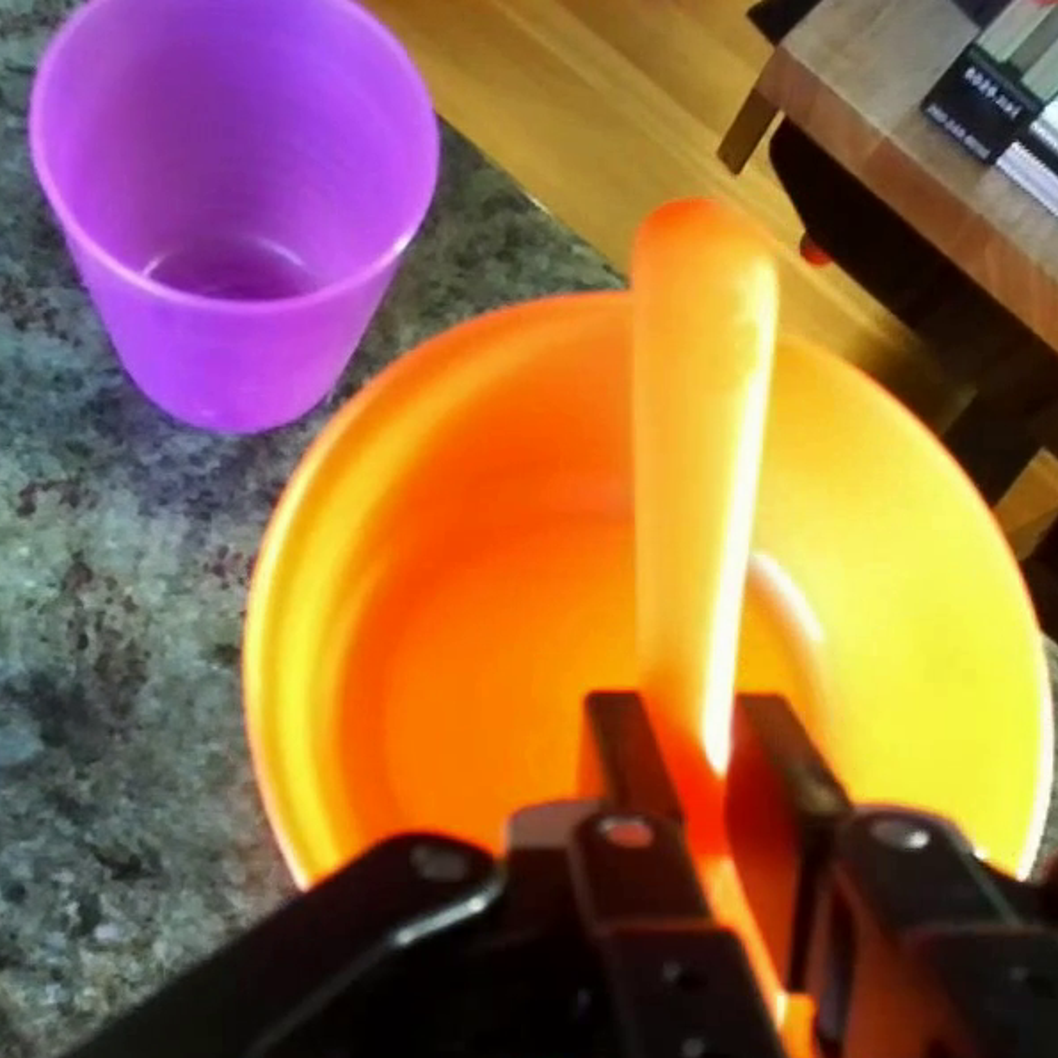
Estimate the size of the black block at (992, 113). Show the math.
True span ≈ 3.8 cm
Endpoints: (945, 73), (1020, 137)
Span in pixels = sqrt((1020 - 945)^2 + (137 - 73)^2) = 99 px
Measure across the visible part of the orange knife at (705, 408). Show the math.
True span ≈ 7.6 cm
Endpoints: (705, 200), (705, 779)
Span in pixels = 779 - 200 = 579 px
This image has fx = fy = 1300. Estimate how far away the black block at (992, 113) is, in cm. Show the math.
Depth = focal length * true span / span in pixels = 1300 * 3.8 / 99 = 49.9 cm
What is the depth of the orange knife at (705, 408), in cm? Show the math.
Depth = focal length * true span / span in pixels = 1300 * 7.6 / 579 = 17.1 cm
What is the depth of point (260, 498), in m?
0.320
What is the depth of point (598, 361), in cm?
20.4
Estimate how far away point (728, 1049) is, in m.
0.089
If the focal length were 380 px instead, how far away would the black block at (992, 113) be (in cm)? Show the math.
Depth = focal length * true span / span in pixels = 380 * 3.8 / 99 = 14.6 cm
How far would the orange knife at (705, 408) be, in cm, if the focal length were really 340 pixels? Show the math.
Depth = focal length * true span / span in pixels = 340 * 7.6 / 579 = 4.5 cm
